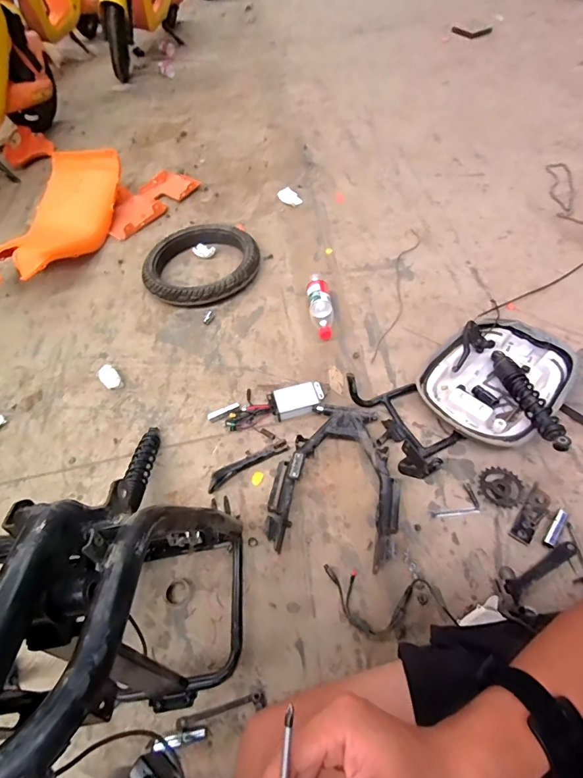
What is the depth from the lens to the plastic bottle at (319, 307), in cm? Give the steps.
Opposite edges: (315, 274), (326, 340)
Physical span parallel to the image plane: about 18.8 cm
Span in pixels = sqrt((326 - 315)^2 + (340 - 274)^2) = 67 px
Focal length: about 400 px
Distance = focal length * physical span / span in pixels = 400 * 18.8 / 67 = 112.2 cm
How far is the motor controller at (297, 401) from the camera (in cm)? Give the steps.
Opposite edges: (273, 407), (324, 392)
Physical span parallel to the image plane: about 12.6 cm
Span in pixels = sqrt((324 - 273)^2 + (407 - 392)^2) = 53 px
Distance = focal length * physical span / span in pixels = 400 * 12.6 / 53 = 95.1 cm
